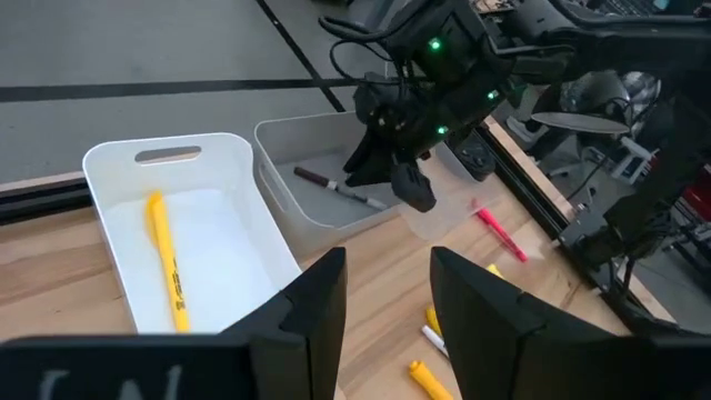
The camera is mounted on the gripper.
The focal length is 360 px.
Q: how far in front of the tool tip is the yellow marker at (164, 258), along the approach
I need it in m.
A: It's 0.188 m.
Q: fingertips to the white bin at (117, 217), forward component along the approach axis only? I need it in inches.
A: Close to 8.2 in.
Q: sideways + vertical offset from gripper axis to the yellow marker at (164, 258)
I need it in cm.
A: It's 18.5 cm left and 10.1 cm down in the gripper's frame.
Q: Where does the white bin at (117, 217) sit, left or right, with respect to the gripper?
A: Pretty sure it's left.
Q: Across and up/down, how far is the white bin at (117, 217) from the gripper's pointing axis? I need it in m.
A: In the tool frame, pointing the fingers straight at the white bin at (117, 217) calls for a shift of 0.234 m left and 0.069 m down.
